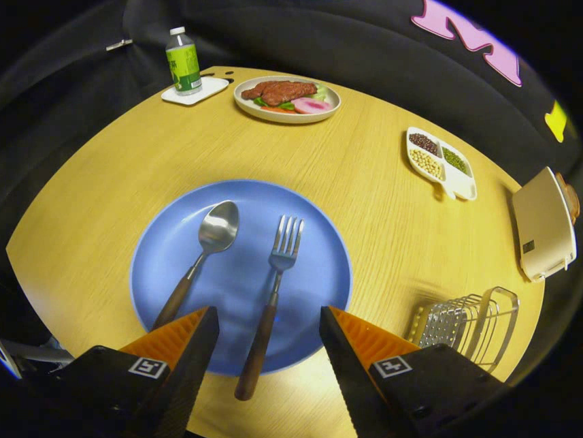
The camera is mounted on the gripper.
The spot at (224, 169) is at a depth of 27.1cm.
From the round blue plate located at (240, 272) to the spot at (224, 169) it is 15.5cm.
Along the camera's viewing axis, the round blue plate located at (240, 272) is 19.3cm out.
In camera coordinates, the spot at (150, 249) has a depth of 18.3cm.
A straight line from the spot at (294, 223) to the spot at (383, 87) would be 53.6cm long.
